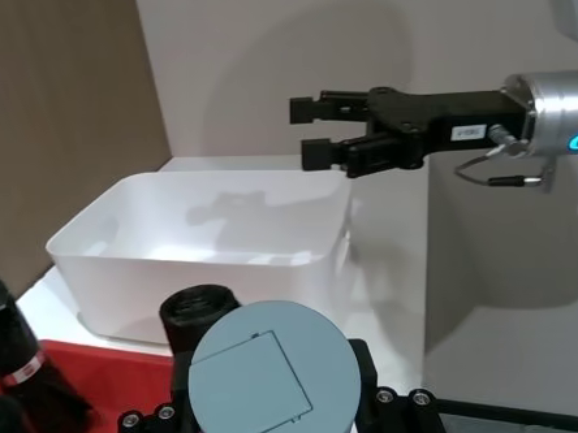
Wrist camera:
[request] Out of the spot at column 275, row 381 and the spot at column 318, row 267, which one is the farther away?
[reply] The spot at column 318, row 267.
[request] Are the camera and the spot at column 195, row 246 separated by more than 50 centimetres? Answer yes or no.
[reply] Yes.
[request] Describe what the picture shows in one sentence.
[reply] A black two-fingered robot gripper reaches in from the right near a white plastic bin on a white surface, with a round pale grey-blue object and part of a red container in the foreground.
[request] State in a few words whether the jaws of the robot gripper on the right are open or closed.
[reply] Open
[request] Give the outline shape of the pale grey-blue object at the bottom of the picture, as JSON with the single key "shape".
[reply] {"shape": "round"}
